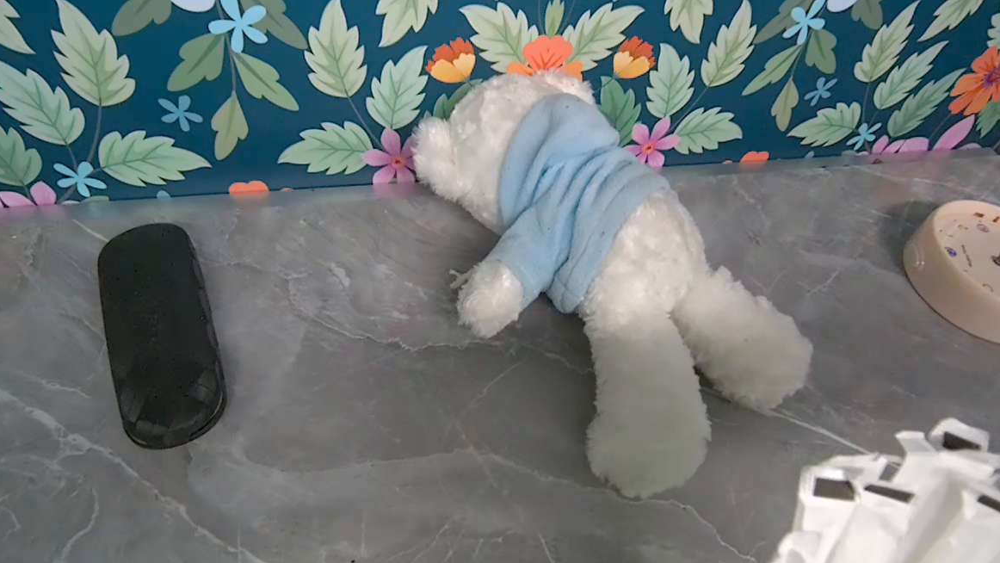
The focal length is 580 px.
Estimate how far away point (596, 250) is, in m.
0.37
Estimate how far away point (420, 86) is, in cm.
45.7
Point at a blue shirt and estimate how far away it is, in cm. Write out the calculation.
Position in the image: (573, 182)
Edge pixels: (509, 268), (613, 128)
Apparent span = √((613 - 509)² + (268 - 128)²) = 174 px
Physical span ≈ 11.6 cm
Depth = focal length · physical span / apparent span = 580 · 11.6 / 174 = 38.7 cm
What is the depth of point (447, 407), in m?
0.39
